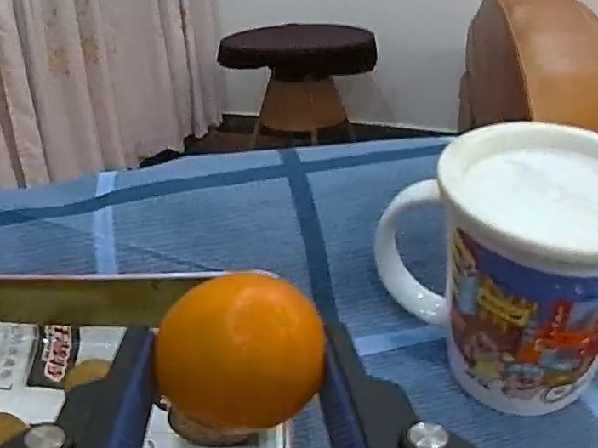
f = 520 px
If this photo were flipped upside down, would the white mug appear below the mandarin at column 240, row 342?
(A) no (B) yes
Answer: (B)
Between the claim that the mandarin at column 240, row 342 is further left than the white mug and the claim that the white mug is further left than the mandarin at column 240, row 342, which is mistaken, the first claim or the second claim?
(A) the second claim (B) the first claim
Answer: (A)
Pulled directly away from the camera, would the mandarin at column 240, row 342 lead the way ahead of the white mug?
(A) yes (B) no
Answer: (B)
Is there more horizontal room between the white mug and the left edge of the photo than between it and the right edge?
(A) no (B) yes
Answer: (B)
In a camera frame with z pointing forward, is the z-offset from the mandarin at column 240, row 342 to the white mug positive or negative?
(A) negative (B) positive
Answer: (B)
If you convert top-origin pixel y to y-up coordinates using y' = height - y, which has the smaller y', the mandarin at column 240, row 342 or the white mug?
(A) the mandarin (B) the white mug
Answer: (A)
